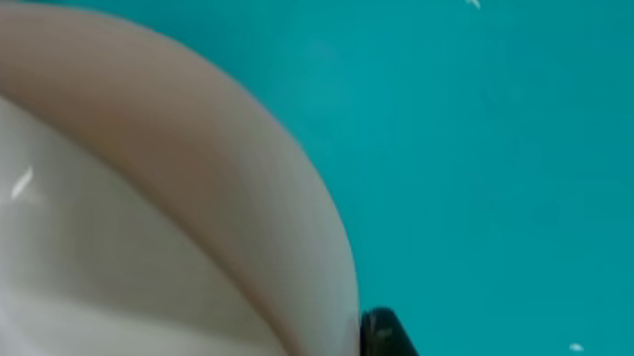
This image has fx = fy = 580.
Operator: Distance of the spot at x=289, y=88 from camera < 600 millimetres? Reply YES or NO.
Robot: YES
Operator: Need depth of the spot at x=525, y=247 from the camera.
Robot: The camera depth at the spot at x=525, y=247 is 279 millimetres.
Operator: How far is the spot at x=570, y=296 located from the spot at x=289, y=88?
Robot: The estimated distance from the spot at x=289, y=88 to the spot at x=570, y=296 is 171 millimetres.
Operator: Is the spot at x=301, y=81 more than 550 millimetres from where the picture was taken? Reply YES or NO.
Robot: NO
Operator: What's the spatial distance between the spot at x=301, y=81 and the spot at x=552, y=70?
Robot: The spot at x=301, y=81 and the spot at x=552, y=70 sit about 126 millimetres from each other.
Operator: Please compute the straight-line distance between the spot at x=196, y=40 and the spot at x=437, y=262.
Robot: From the spot at x=196, y=40 to the spot at x=437, y=262 it is 148 millimetres.
